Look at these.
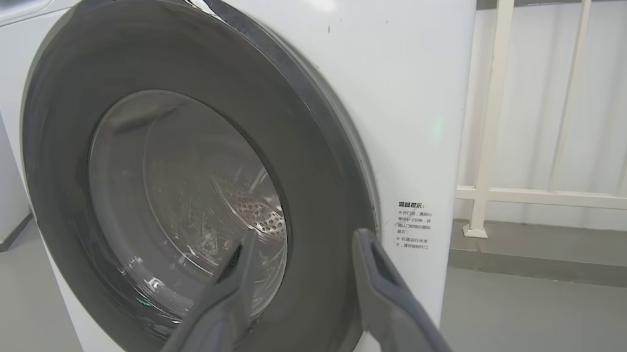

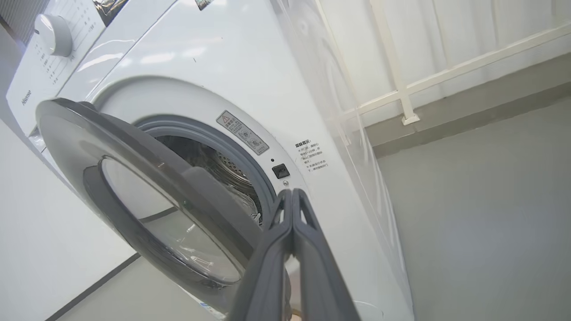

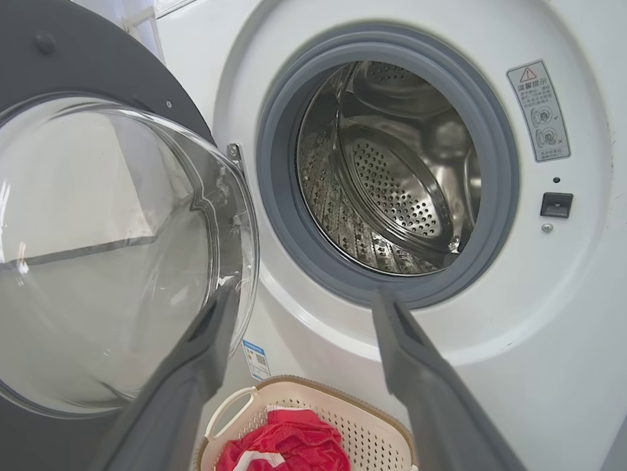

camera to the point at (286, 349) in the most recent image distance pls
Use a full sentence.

The z-distance from the camera to the point at (286, 349) in the most recent image is 60.9 cm.

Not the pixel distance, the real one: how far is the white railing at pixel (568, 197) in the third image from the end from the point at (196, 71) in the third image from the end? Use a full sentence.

The point at (196, 71) in the third image from the end lies at a distance from the white railing at pixel (568, 197) in the third image from the end of about 106.6 cm.

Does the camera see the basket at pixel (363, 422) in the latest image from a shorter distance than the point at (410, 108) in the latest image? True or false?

true

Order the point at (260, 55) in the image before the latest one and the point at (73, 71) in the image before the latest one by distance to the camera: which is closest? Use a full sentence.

Of the point at (260, 55) in the image before the latest one and the point at (73, 71) in the image before the latest one, the camera is closer to the point at (260, 55) in the image before the latest one.

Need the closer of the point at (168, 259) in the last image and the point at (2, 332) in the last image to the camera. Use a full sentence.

Comparing the point at (168, 259) in the last image with the point at (2, 332) in the last image, the nearer to the camera is the point at (2, 332) in the last image.

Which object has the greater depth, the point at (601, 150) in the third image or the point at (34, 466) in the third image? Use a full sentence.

Seen from the camera, of the point at (601, 150) in the third image and the point at (34, 466) in the third image the further one is the point at (601, 150) in the third image.

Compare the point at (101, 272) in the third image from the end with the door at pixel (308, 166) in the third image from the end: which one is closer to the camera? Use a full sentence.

Comparing the point at (101, 272) in the third image from the end and the door at pixel (308, 166) in the third image from the end, the smaller distance from the camera belongs to the door at pixel (308, 166) in the third image from the end.

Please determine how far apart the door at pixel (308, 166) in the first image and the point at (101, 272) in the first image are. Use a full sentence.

The segment joining the door at pixel (308, 166) in the first image and the point at (101, 272) in the first image has a length of 36.0 cm.

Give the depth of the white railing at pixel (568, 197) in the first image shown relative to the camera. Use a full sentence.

The distance from the camera to the white railing at pixel (568, 197) in the first image shown is 94.8 cm.

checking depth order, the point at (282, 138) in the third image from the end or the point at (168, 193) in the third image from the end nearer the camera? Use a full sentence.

Of the two, the point at (282, 138) in the third image from the end and the point at (168, 193) in the third image from the end, the one nearest the camera is the point at (282, 138) in the third image from the end.

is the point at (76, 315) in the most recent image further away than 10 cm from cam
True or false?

true

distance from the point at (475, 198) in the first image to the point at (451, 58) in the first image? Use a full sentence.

The distance of the point at (475, 198) in the first image from the point at (451, 58) in the first image is about 88.6 cm.

